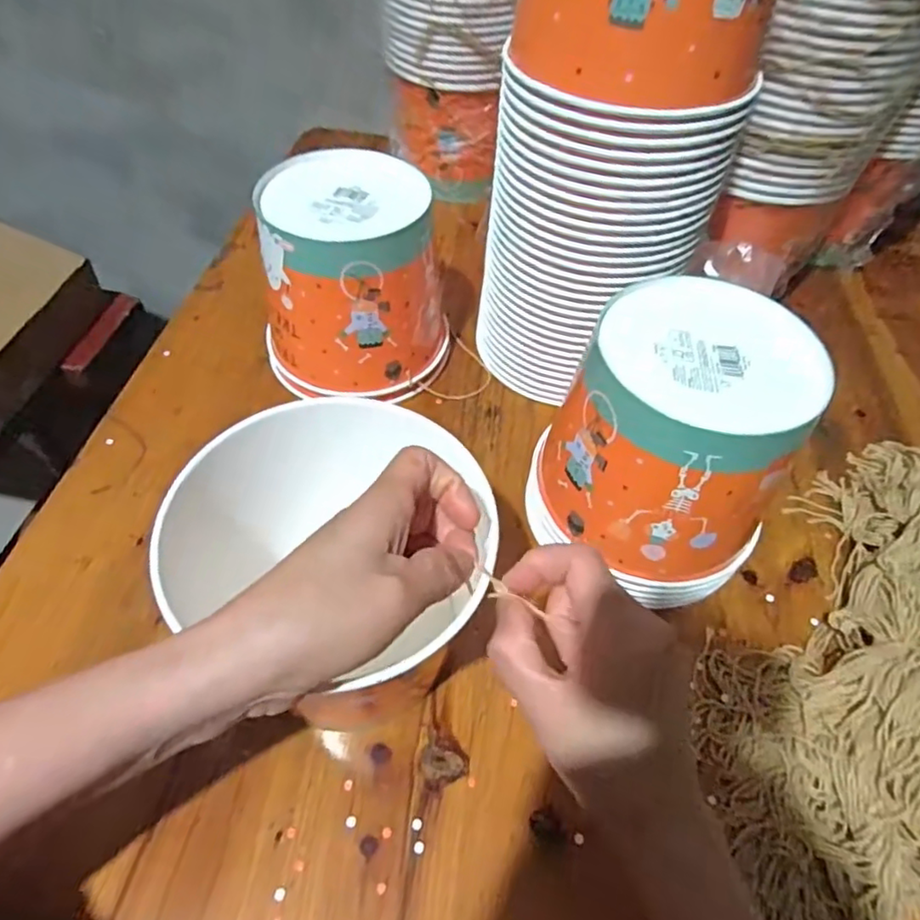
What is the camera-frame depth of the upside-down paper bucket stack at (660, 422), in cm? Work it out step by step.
Edge pixels: (775, 300), (624, 589)
Actual span across the view ≈ 21.8 cm
Span in pixels = √((775 − 624)² + (589 − 300)²) = 326 px
Focal length ≈ 610 px
Distance = focal length × actual span / span in pixels = 610 × 21.8 / 326 = 40.8 cm
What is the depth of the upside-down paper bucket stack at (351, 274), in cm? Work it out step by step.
Edge pixels: (356, 148), (356, 397)
Actual span across the view ≈ 20.9 cm
Span in pixels = 397 − 148 = 249 px
Distance = focal length × actual span / span in pixels = 610 × 20.9 / 249 = 51.2 cm
